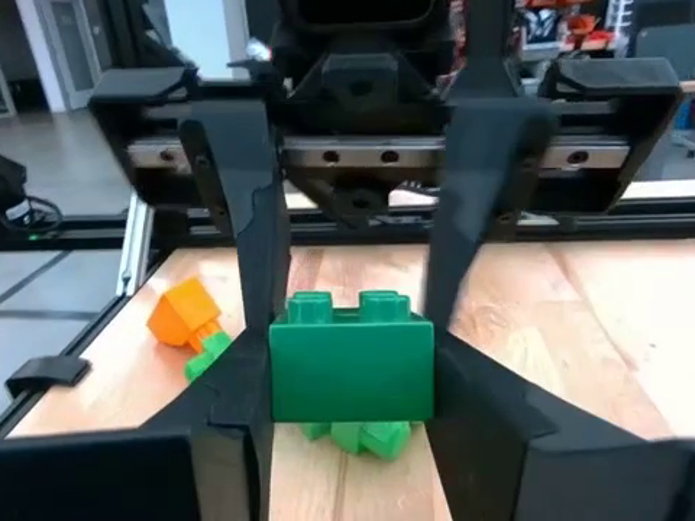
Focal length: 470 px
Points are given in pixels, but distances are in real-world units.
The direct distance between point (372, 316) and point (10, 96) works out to 623.7 cm.
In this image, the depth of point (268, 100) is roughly 15.6 cm.
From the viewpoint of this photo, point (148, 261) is 49.5 cm away.
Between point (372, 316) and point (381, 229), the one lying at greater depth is point (381, 229).
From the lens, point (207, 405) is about 6.5 cm away.
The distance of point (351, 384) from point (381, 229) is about 44.0 cm.
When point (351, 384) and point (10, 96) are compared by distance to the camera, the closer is point (351, 384).
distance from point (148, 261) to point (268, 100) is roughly 39.3 cm
